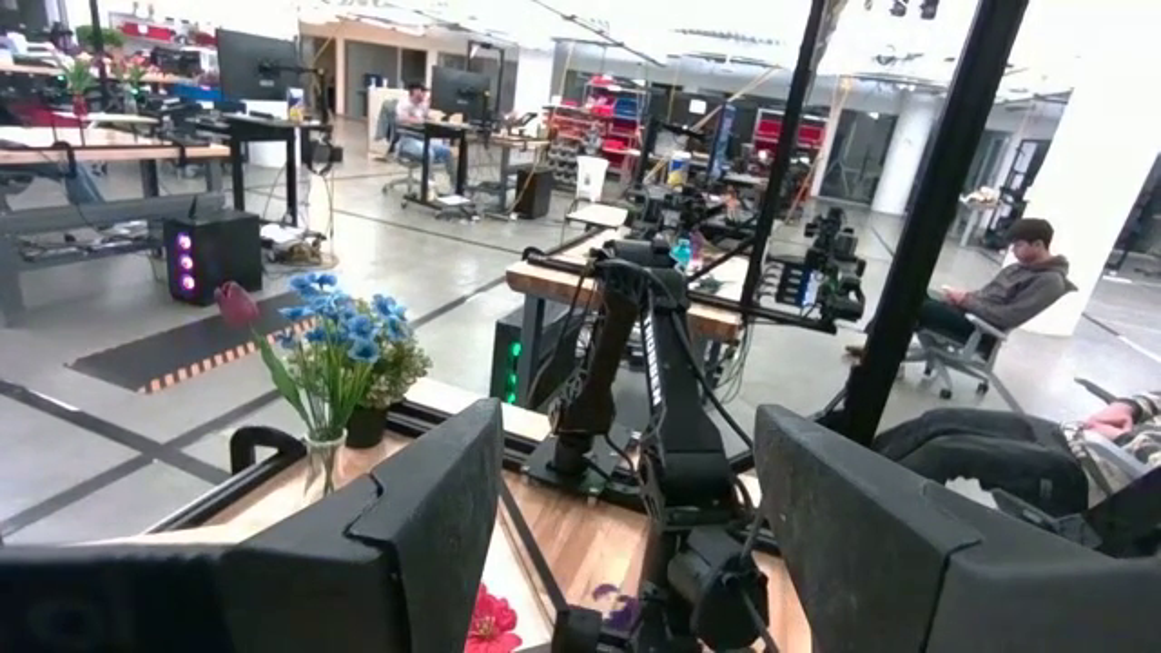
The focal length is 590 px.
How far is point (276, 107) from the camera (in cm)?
388.8
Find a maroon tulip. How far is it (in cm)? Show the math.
Pixel: (236, 302)
Edge pixels: (222, 285), (247, 323)
Span in pixels = sqrt((247 - 222)^2 + (323 - 285)^2) = 45 px
Actual span ≈ 4.9 cm
Depth = focal length * actual span / span in pixels = 590 * 4.9 / 45 = 64.2 cm
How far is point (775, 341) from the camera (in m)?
4.240
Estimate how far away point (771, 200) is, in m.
1.767
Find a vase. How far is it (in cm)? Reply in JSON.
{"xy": [323, 447], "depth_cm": 69.6}
